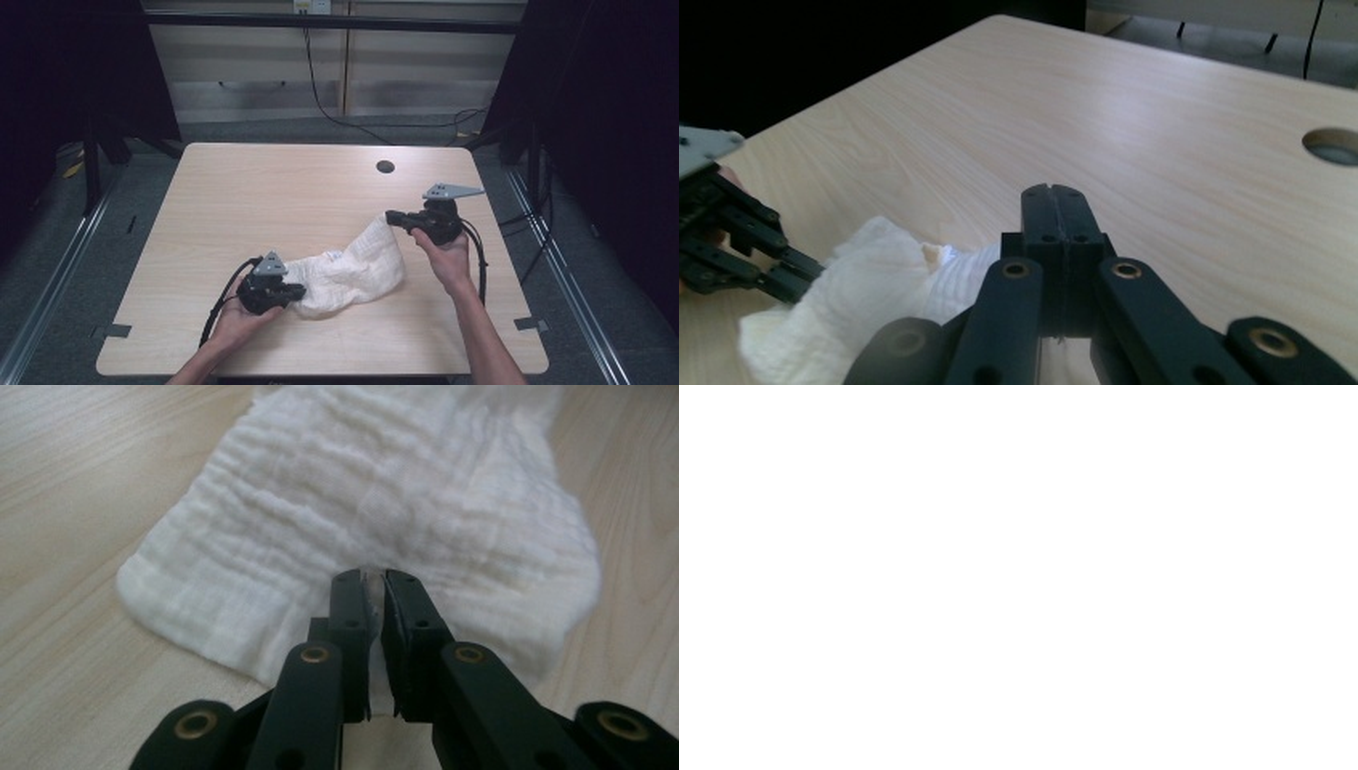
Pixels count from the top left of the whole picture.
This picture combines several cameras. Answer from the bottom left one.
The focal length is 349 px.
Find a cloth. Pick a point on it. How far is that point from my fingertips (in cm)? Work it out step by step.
Where the fingertips would meet: pixel (369, 600), depth ≈ 11.4 cm
Cloth: pixel (384, 490), depth ≈ 12.1 cm
Forward = object depth − fingertip depth = 12.1 − 11.4 = 0.7 cm
Right of the fingertips ≈ 0.6 cm
Down from the fingertips ≈ -3.8 cm
Distance = √(forward² + right² + down²) = √(0.7² + 0.6² + (-3.8)²) = 3.9 cm
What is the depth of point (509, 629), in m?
0.098
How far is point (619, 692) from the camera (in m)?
0.117
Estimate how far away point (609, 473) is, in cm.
17.0
